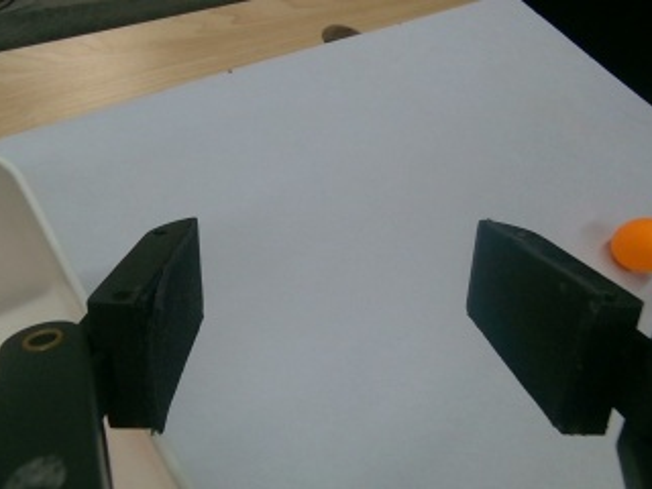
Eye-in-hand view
1. Estimate the distance between the camera and point column 312, row 302. (in cm)
approx. 26.6 cm
2. Estimate the distance between the camera and point column 532, row 386. (in cm)
approx. 8.7 cm
3. Estimate the distance between the camera and point column 306, row 212. (in cm)
approx. 29.7 cm
4. Estimate the distance between the camera and point column 202, row 147. (in cm)
approx. 30.0 cm
